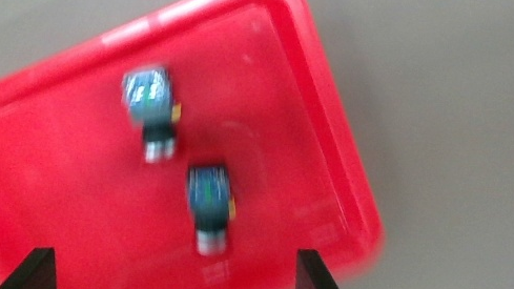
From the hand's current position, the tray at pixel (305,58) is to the right.
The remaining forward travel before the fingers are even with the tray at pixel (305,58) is 158 millimeters.
